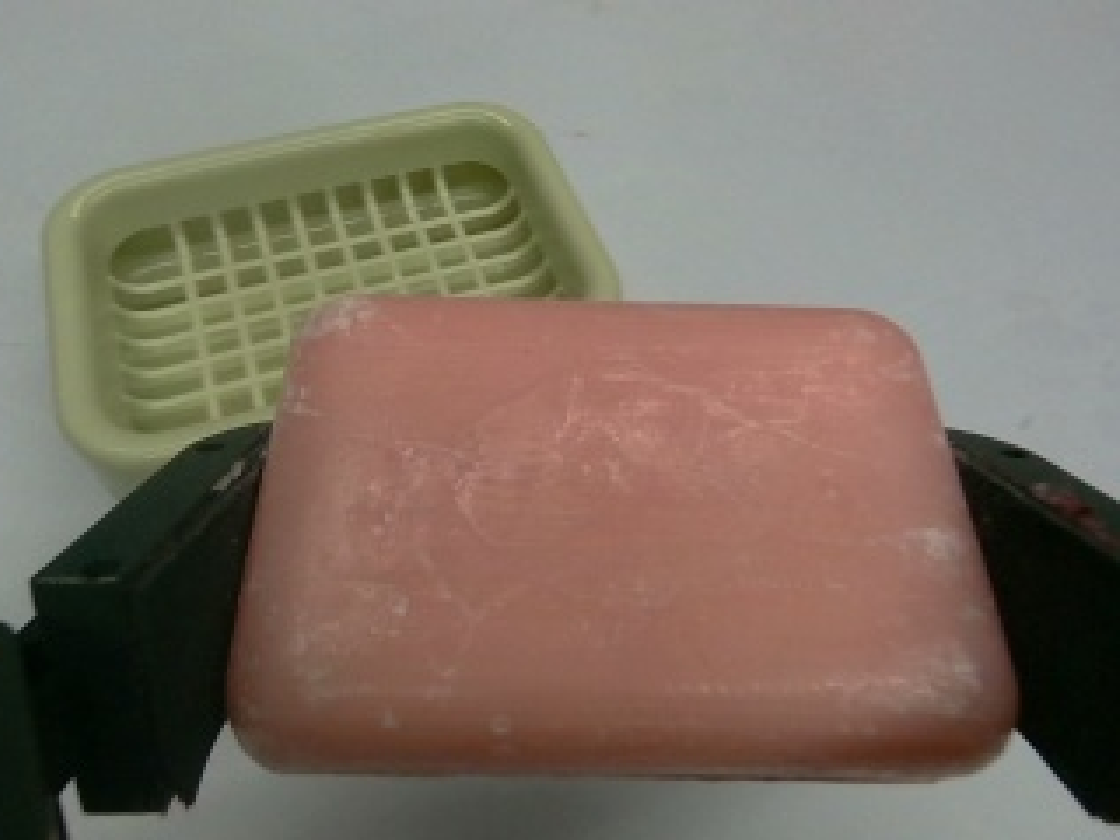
6.6 cm of clearance, enough for the pink soap bar? Yep.
Please tell me how long the pink soap bar is. 7.1 cm.
Give me the range from the camera to the pale green soap dish. 21.0 cm.
